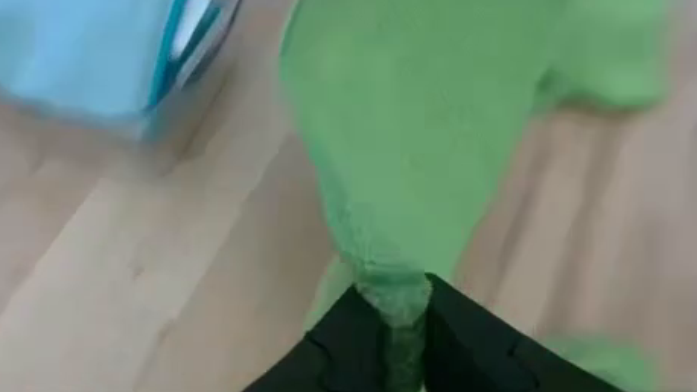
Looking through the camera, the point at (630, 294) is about 386 millimetres away.
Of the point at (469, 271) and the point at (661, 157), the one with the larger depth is the point at (661, 157).
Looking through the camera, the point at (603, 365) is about 336 millimetres away.
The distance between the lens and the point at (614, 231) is 402 millimetres.
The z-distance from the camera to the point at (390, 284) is 93 millimetres.
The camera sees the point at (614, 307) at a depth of 379 millimetres.
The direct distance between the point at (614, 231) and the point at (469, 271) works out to 138 millimetres.
